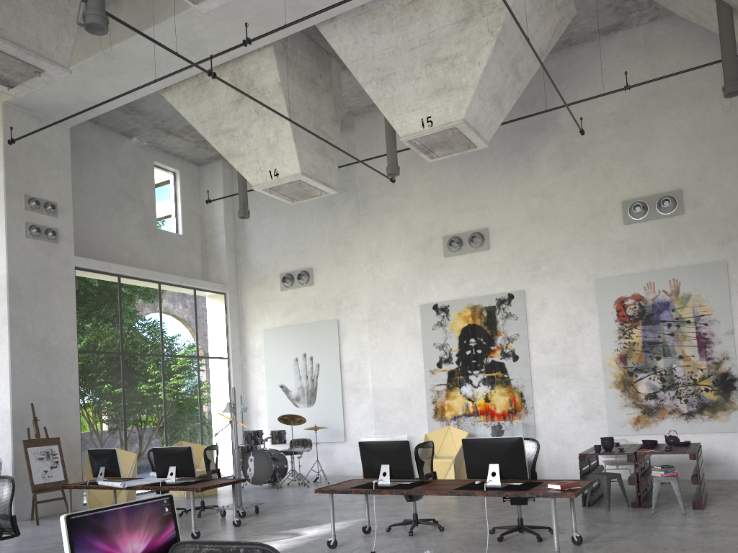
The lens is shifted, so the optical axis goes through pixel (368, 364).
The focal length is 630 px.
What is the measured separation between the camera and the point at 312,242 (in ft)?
52.9

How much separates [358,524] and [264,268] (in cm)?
953

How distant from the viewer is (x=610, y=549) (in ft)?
22.5

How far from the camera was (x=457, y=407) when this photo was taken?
44.7ft

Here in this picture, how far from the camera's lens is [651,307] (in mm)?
11766

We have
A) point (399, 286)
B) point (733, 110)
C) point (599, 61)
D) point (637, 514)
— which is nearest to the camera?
point (637, 514)

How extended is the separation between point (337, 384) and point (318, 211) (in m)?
4.44

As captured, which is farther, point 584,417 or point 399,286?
point 399,286

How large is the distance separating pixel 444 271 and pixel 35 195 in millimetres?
8367

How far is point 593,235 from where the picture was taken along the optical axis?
12.3 meters

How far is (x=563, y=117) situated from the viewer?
1266cm

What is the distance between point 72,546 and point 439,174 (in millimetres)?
12303

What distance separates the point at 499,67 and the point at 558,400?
6.28 m

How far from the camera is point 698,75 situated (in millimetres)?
11492

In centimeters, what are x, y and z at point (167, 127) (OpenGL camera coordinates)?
(-479, 563, -1505)

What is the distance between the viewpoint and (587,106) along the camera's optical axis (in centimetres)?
1243

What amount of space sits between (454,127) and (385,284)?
16.9 feet

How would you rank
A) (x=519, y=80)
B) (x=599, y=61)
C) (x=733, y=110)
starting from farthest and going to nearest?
(x=599, y=61) > (x=733, y=110) > (x=519, y=80)

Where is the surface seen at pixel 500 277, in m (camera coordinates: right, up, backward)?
(2.75, 1.82, -13.23)

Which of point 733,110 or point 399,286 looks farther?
point 399,286

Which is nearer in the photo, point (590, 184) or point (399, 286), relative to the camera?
point (590, 184)

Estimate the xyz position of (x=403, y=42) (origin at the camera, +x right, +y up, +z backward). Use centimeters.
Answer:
(53, 496, -975)

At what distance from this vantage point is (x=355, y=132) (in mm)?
15050
